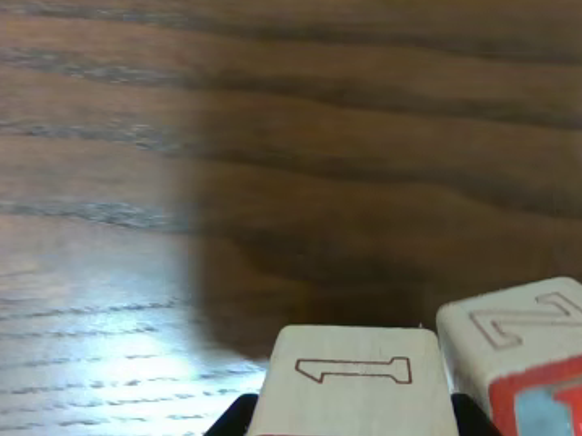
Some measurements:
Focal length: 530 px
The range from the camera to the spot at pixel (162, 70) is 0.098 metres.
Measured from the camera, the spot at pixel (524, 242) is 0.104 metres away.
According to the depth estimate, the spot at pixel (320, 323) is 0.108 metres from the camera.
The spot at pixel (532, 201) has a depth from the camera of 0.102 metres.
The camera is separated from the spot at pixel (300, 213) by 0.103 metres.
